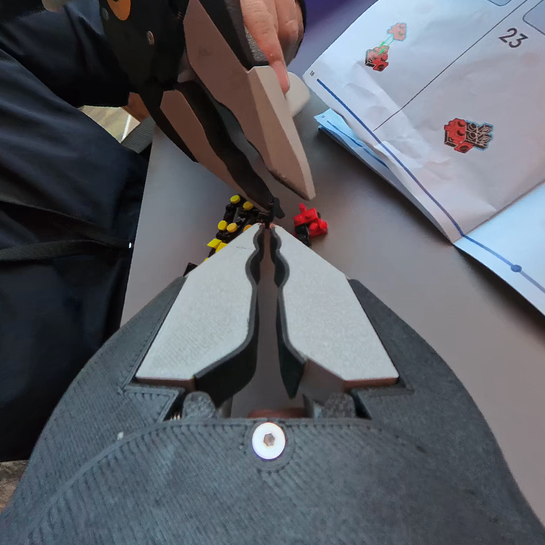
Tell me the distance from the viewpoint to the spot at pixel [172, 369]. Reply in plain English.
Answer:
From the viewpoint of this photo, the spot at pixel [172, 369] is 68 mm away.
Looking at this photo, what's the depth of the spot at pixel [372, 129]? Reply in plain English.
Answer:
The depth of the spot at pixel [372, 129] is 145 mm.
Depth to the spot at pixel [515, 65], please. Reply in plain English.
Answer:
The estimated depth of the spot at pixel [515, 65] from the camera is 119 mm.
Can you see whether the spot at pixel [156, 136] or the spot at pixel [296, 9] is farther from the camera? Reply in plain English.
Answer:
Comparing how far the spot at pixel [156, 136] and the spot at pixel [296, 9] are from the camera, the farther is the spot at pixel [156, 136].
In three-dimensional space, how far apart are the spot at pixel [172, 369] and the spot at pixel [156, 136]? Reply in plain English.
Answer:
A straight line from the spot at pixel [172, 369] to the spot at pixel [156, 136] would be 380 mm long.
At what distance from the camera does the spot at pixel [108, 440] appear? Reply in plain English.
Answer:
The camera sees the spot at pixel [108, 440] at a depth of 55 mm.
